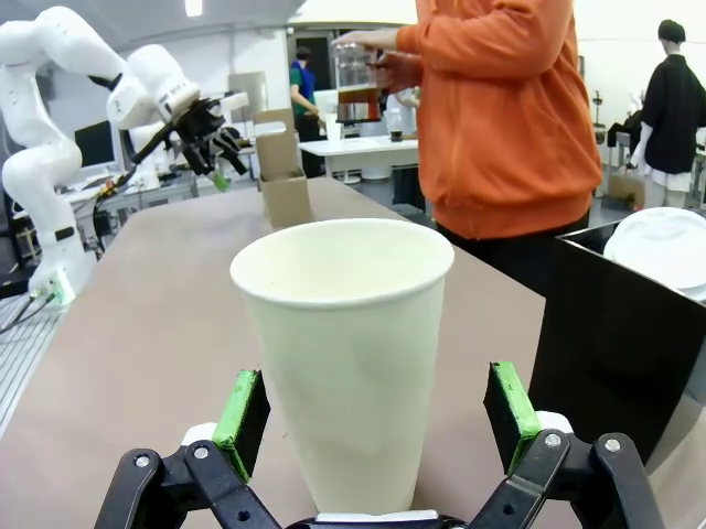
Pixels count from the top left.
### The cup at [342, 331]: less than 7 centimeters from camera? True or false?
false

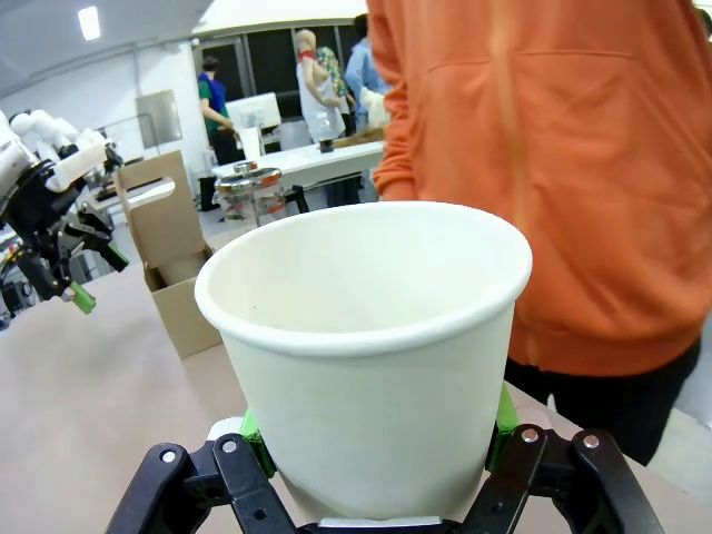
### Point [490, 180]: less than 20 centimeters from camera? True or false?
false

